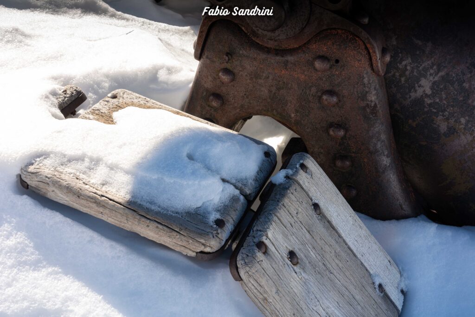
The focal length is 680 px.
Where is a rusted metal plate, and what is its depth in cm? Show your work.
Location: (311, 101)
Edge pixels: (202, 23), (420, 208)
Size in pixels = √((420 - 202)² + (208 - 23)²) = 286 px
True size ≈ 48.6 cm
Distance from the camera = focal length × true size / size in pixels = 680 × 48.6 / 286 = 115.6 cm
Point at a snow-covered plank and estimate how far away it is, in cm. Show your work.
Location: (155, 167)
Edge pixels: (22, 167), (261, 184)
Size in pixels = √((261 - 22)² + (184 - 167)²) = 240 px
True size ≈ 33.3 cm
Distance from the camera = focal length × true size / size in pixels = 680 × 33.3 / 240 = 94.3 cm
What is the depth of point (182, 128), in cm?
102.6
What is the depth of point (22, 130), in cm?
101.2
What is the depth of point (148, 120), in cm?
103.8
